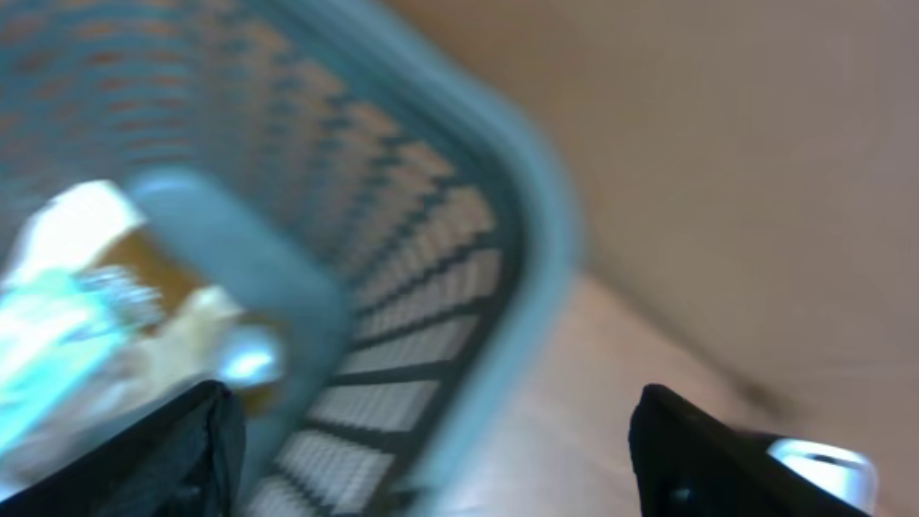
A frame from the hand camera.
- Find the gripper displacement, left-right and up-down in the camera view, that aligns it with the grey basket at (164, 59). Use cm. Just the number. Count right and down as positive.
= [-16.1, -1.9]
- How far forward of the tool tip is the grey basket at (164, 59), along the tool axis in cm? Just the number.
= 26.7
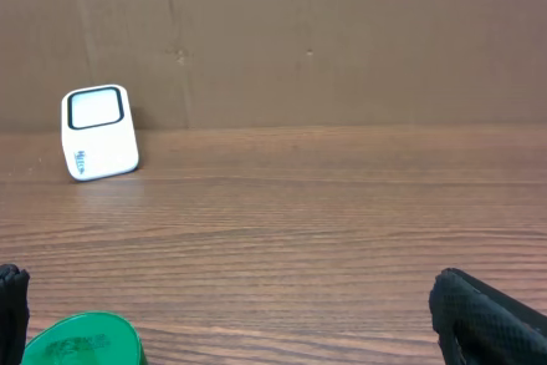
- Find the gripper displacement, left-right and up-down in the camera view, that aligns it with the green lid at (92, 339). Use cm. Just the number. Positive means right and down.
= [-7.7, 10.9]
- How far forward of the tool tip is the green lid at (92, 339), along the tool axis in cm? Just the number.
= 7.3
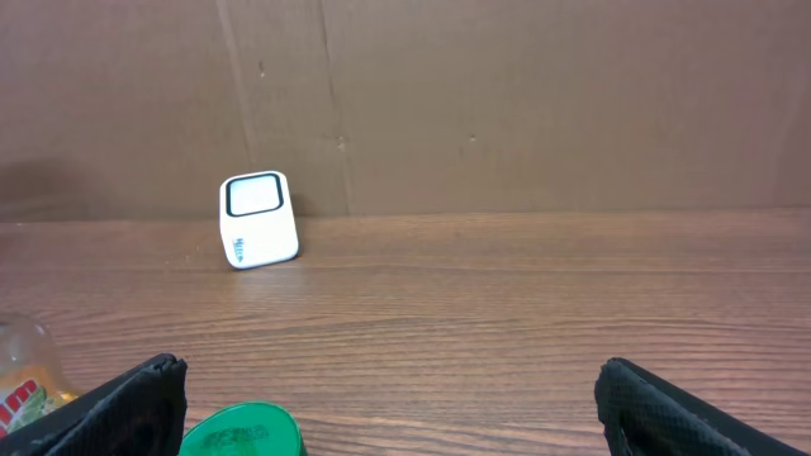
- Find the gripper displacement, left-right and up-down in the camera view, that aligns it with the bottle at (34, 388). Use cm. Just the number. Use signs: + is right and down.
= [-20.5, 10.5]
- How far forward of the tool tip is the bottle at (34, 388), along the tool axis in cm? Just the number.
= 9.6
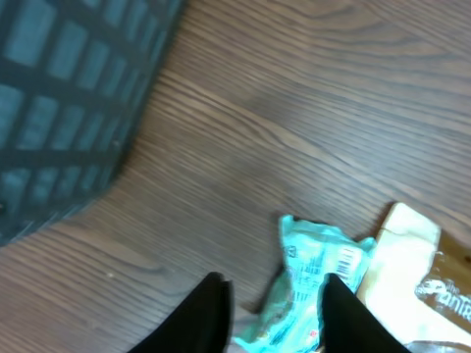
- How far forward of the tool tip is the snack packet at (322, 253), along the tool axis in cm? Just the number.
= 12.6
